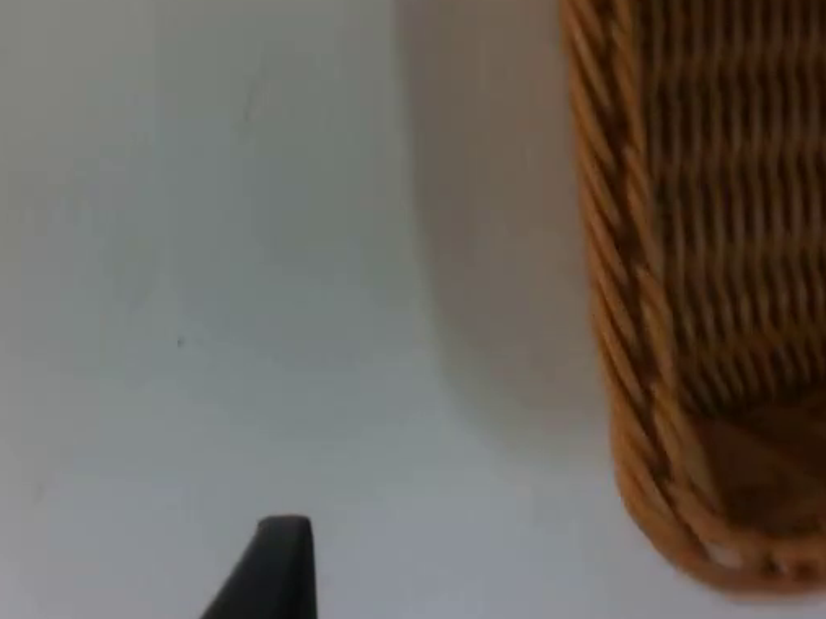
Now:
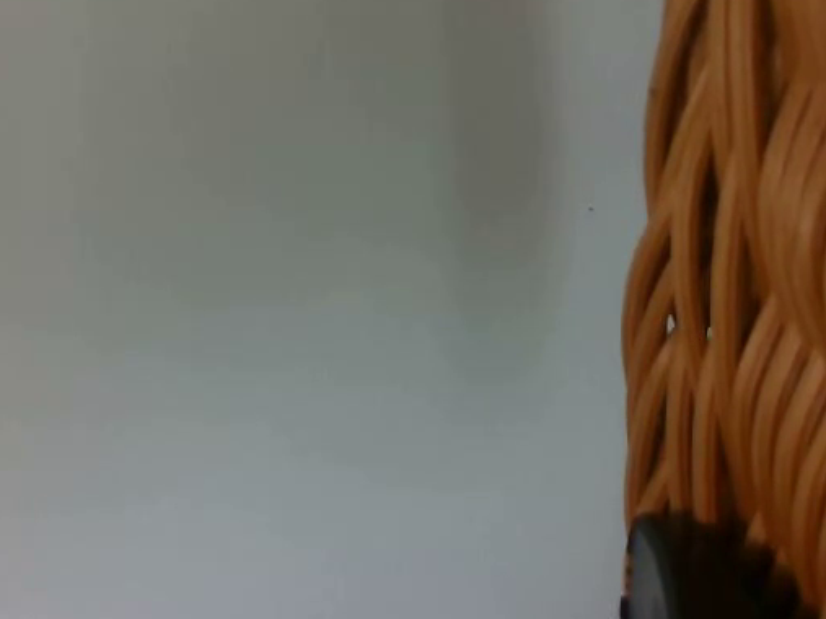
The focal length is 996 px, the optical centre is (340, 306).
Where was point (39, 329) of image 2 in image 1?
out of view
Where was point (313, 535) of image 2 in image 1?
out of view
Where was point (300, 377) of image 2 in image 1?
out of view
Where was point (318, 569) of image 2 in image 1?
out of view
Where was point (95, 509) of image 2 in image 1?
out of view
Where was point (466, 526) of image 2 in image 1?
out of view
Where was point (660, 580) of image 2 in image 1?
on the gripper
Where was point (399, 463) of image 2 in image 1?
out of view
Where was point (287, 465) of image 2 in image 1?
out of view
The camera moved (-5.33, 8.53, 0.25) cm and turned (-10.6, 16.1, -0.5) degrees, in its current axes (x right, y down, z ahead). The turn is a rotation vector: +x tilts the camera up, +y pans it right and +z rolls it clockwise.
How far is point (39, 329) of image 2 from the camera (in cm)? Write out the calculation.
In image 1: out of view, so can't triangulate
Estimated depth ≈ 24.8 cm
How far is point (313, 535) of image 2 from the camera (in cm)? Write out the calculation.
In image 1: out of view, so can't triangulate
Estimated depth ≈ 29.6 cm
